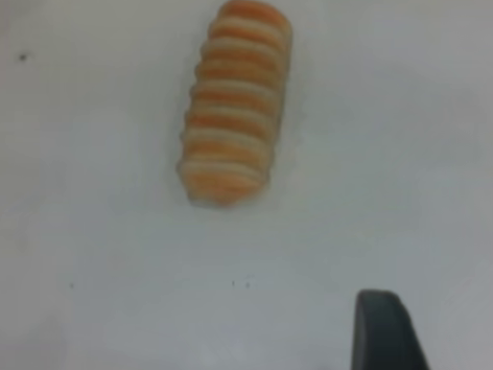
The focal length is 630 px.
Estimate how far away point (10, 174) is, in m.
0.45
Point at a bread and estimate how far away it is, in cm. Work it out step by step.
Position in the image: (234, 115)
Endpoints: (216, 203), (256, 1)
Size in the image = √((256 − 216)² + (203 − 1)²) = 206 px
Actual size ≈ 14.1 cm
Distance from the camera = focal length × actual size ÷ size in the image = 630 × 14.1 ÷ 206 = 43.1 cm
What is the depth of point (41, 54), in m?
0.47
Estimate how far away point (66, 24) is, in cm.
48.1
